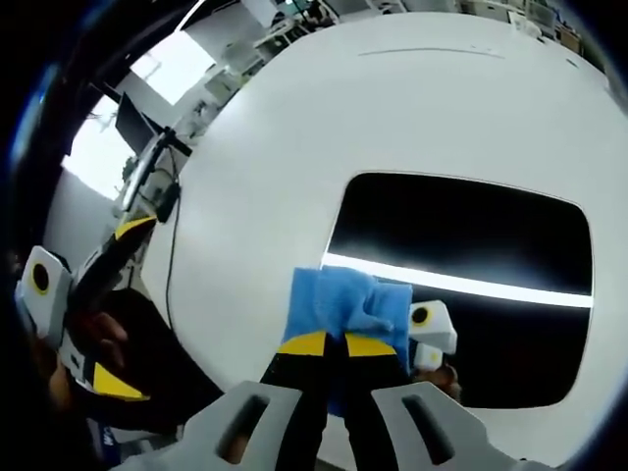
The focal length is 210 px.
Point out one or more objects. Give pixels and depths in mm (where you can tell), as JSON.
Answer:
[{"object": "mirror", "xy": [472, 245]}, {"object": "cloth", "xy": [349, 306], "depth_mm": 104}]

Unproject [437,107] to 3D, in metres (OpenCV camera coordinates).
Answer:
(0.119, -0.144, 0.166)

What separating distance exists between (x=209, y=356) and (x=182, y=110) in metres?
5.07

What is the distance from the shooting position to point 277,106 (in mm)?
313

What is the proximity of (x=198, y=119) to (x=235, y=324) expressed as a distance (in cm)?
505.1

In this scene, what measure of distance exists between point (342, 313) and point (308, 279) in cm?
3.6

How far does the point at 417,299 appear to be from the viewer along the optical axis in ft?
0.39

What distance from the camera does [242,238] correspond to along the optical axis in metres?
0.21

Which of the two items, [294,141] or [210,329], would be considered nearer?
[210,329]

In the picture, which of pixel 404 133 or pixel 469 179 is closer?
pixel 469 179

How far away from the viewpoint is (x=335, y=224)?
164mm

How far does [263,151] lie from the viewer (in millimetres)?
262

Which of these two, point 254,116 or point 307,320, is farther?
point 254,116

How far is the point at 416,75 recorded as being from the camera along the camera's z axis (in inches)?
7.84

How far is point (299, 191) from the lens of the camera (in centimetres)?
20.0

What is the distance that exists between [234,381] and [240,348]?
4.0 cm

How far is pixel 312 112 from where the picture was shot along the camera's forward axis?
0.821 ft

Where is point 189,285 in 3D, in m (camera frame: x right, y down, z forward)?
(-0.192, 0.062, 0.238)
